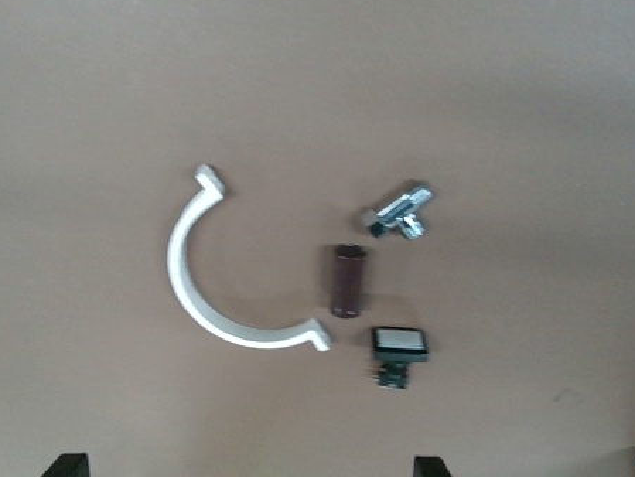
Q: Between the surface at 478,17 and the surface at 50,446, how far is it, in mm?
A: 604 mm
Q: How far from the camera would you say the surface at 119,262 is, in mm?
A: 504 mm
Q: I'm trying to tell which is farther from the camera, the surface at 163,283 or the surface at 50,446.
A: The surface at 50,446
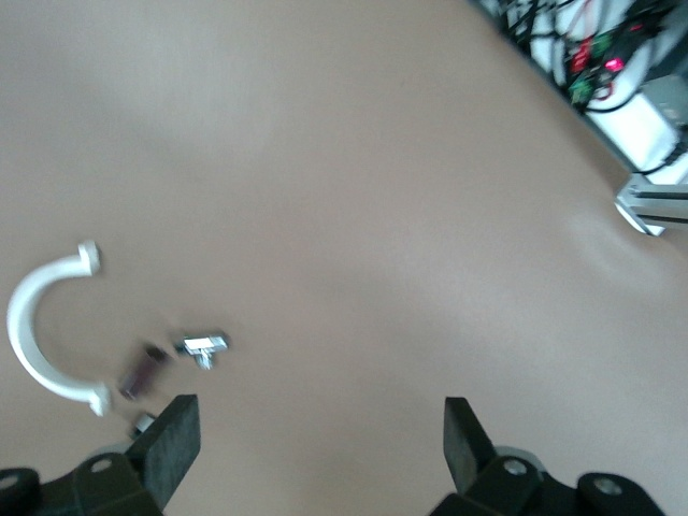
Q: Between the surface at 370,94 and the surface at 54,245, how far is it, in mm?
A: 403 mm
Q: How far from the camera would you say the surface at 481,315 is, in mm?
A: 544 mm
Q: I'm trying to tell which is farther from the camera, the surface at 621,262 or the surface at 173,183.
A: The surface at 621,262
